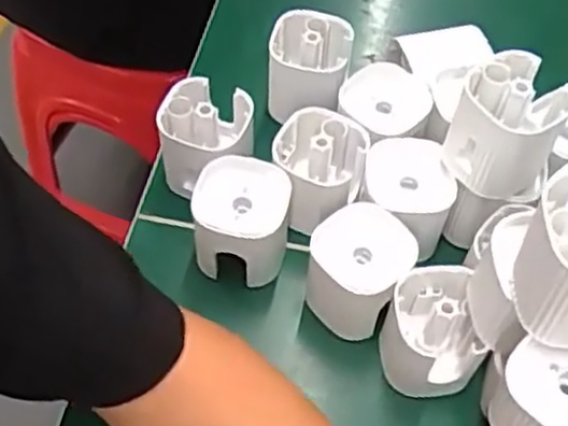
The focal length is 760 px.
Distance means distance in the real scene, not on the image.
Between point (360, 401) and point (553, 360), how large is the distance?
16.6 centimetres

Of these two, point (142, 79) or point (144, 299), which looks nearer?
point (144, 299)

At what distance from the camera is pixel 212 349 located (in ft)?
1.214

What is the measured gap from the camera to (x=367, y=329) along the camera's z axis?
1.482 ft

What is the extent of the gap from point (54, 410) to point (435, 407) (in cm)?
32.5

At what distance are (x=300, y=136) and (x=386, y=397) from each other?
17.8 centimetres

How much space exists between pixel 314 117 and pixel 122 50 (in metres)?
0.477

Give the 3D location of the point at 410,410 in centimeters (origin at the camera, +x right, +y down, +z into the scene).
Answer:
(7.7, 12.0, 45.6)

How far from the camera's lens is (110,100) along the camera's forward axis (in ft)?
3.303

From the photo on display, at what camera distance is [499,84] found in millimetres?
416

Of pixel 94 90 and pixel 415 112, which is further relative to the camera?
pixel 94 90

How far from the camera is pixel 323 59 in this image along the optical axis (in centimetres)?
52.8

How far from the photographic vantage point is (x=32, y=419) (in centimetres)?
61.1

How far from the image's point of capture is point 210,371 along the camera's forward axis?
1.195 ft

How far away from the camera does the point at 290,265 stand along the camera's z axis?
509 mm

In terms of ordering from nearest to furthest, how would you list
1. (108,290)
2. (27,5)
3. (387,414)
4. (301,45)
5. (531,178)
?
(108,290) → (531,178) → (387,414) → (301,45) → (27,5)

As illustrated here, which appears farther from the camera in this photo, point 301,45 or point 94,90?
point 94,90

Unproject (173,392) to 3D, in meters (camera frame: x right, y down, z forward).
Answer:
(-0.053, 0.086, 0.365)

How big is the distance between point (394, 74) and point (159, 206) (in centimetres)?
18.2

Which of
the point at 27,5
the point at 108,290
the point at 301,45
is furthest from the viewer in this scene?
the point at 27,5

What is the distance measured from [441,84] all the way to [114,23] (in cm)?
45.0

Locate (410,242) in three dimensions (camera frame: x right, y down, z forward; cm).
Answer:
(7.3, 1.7, 43.3)

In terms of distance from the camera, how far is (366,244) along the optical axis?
443 millimetres
